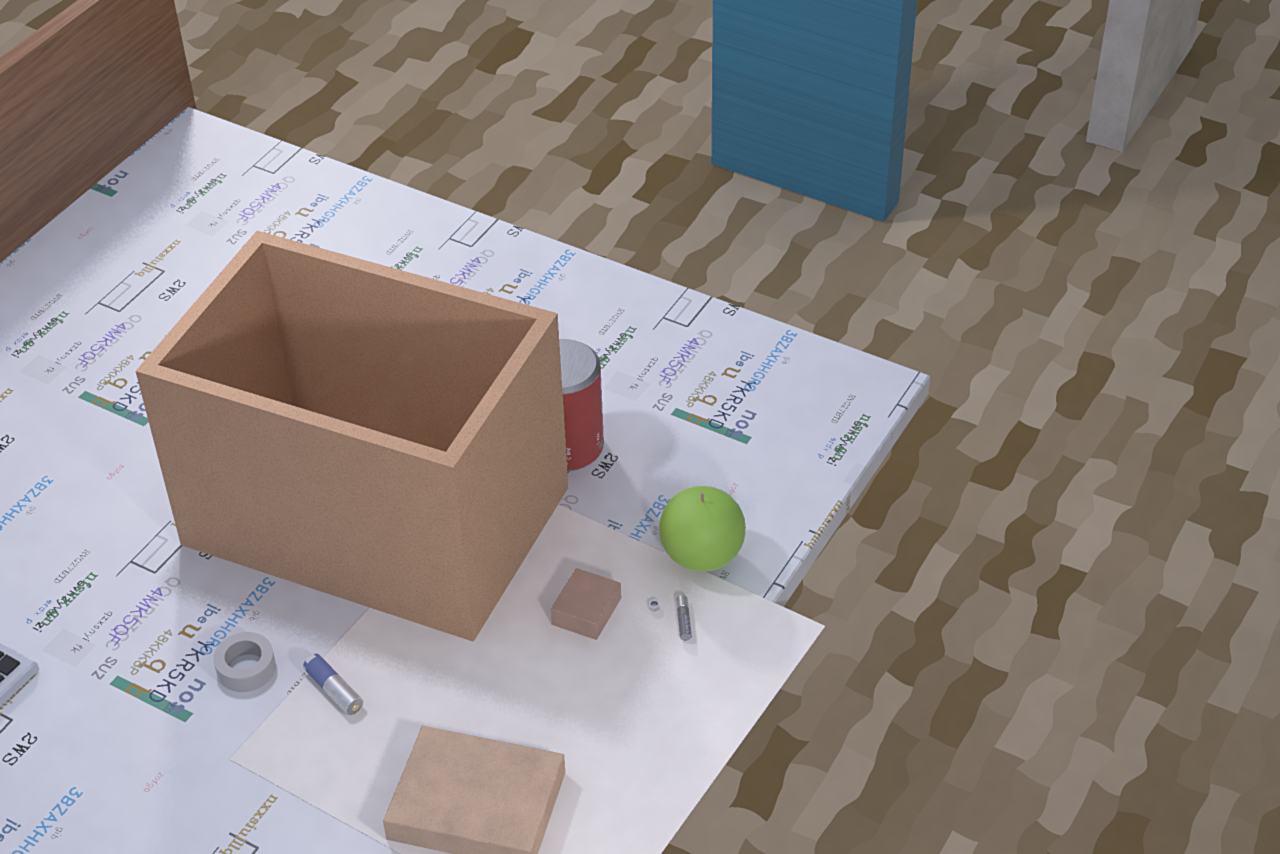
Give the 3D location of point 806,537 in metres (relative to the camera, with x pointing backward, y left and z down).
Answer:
(-1.890, -0.152, 0.101)

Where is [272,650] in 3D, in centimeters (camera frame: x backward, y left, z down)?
(-178.3, 31.7, 19.3)

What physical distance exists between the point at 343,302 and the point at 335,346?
0.204ft

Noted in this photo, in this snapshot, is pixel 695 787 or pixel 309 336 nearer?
pixel 695 787

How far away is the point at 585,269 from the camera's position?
7.094 feet

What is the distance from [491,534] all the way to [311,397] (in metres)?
0.302

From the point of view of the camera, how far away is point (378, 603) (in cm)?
182.8

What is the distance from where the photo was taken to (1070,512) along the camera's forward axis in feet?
9.377

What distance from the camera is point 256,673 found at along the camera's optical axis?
5.791ft

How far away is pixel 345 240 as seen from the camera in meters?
2.202

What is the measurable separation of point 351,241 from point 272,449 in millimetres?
513

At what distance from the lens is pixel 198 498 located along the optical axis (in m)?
1.832

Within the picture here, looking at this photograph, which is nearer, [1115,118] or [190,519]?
[190,519]

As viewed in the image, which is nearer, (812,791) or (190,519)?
(190,519)

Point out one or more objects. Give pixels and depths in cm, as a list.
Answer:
- battery (333, 684): 175.6 cm

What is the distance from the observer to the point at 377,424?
1.968 meters

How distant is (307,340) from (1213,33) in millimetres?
2277

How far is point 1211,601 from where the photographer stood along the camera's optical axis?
2741 millimetres
